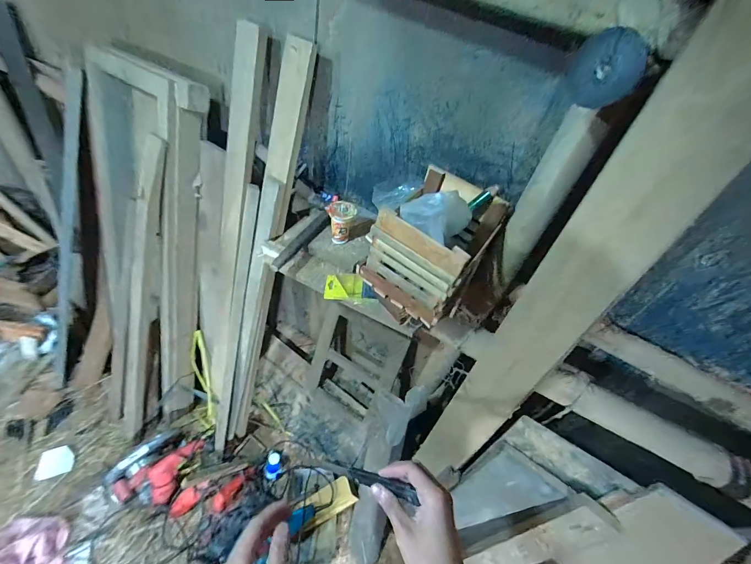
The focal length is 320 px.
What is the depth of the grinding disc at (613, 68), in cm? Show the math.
Endpoints: (567, 67), (646, 67)
Physical span ~ 9.0 cm
Span in the image = 646 - 567 = 79 px
Distance = focal length * physical span / span in the image = 320 * 9.0 / 79 = 36.5 cm
